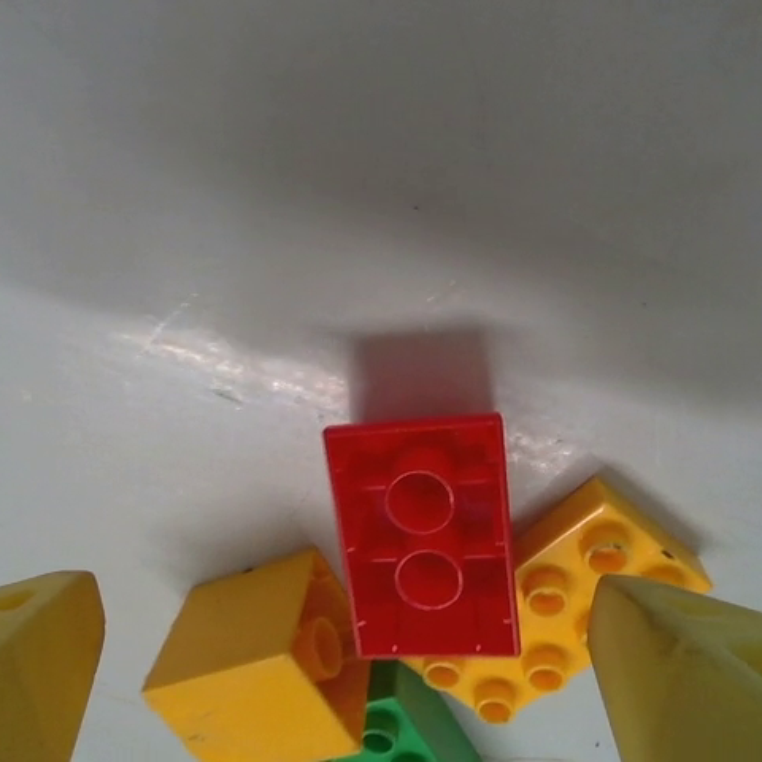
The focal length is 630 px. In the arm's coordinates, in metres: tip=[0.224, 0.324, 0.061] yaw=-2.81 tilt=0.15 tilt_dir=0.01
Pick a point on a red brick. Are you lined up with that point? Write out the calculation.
Red brick: pixel (424, 535)
Where the gripper would land: (365, 505)
Offset right in the image ≈ 0.011 m
Offset up in the image ≈ -0.005 m
Image right, in the arm's axes = (cos(yaw), sin(yaw)) = (cos(-2.81), sin(-2.81)) = (-0.946, -0.326)
Image up, in the arm's axes = (-sin(yaw), cos(yaw)) = (0.326, -0.946)
Move = offset right · image right + offset up · image up = 0.011 · (-0.946, -0.326) + (-0.005) · (0.326, -0.946) = (-0.012, 0.001) m
Goal = tip + move = (0.224, 0.324) + (-0.012, 0.001) = (0.212, 0.325) m
Length of the move = √((-0.012)² + 0.001²) = 0.012 m
Lined up (within 0.02 m)? 0.012 < 0.02, so yes
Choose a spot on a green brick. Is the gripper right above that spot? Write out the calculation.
Green brick: pixel (404, 735)
Where the gripper would land: (365, 505)
Offset right in the image ≈ 0.011 m
Offset up in the image ≈ -0.064 m
Image right, in the arm's axes = (cos(yaw), sin(yaw)) = (cos(-2.81), sin(-2.81)) = (-0.946, -0.326)
Image up, in the arm's axes = (-sin(yaw), cos(yaw)) = (0.326, -0.946)
Move = offset right · image right + offset up · image up = 0.011 · (-0.946, -0.326) + (-0.064) · (0.326, -0.946) = (-0.031, 0.057) m
Goal = tip + move = (0.224, 0.324) + (-0.031, 0.057) = (0.193, 0.381) m
Length of the move = √((-0.031)² + 0.057²) = 0.065 m
Lined up (within 0.02 m)? 0.065 ≥ 0.02, so no
